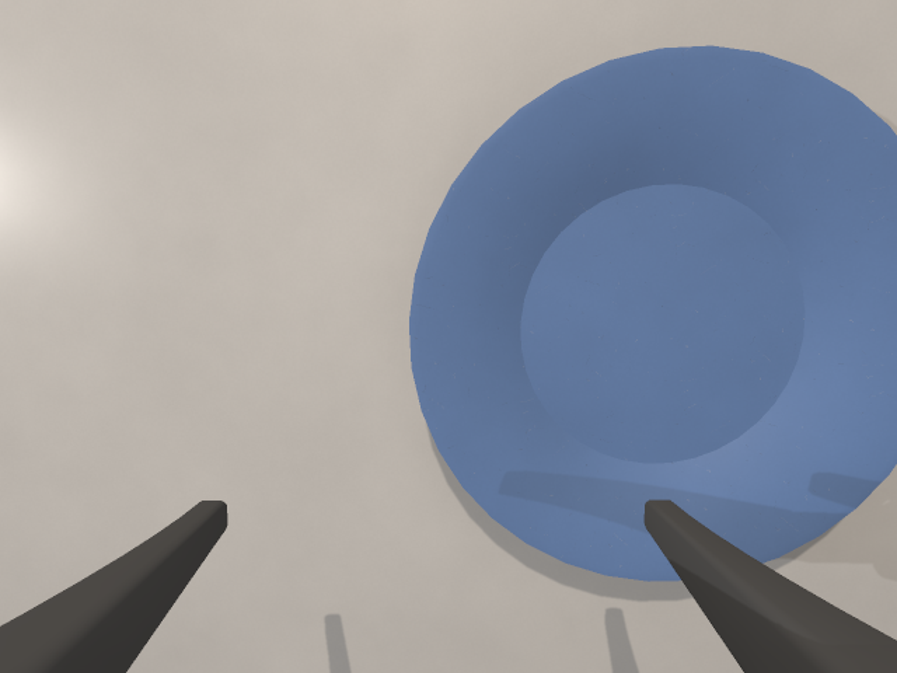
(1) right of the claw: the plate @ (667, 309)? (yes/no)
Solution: Yes.
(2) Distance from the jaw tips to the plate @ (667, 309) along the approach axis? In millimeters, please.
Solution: About 58mm along the axis.
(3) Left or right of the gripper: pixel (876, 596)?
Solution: For pixel (876, 596), it's right.
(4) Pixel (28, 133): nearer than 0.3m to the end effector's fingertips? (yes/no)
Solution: Yes.
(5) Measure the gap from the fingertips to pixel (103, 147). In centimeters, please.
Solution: My estimate: 16.2cm.
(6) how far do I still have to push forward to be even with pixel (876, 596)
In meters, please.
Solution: About 0.059m, forward only.
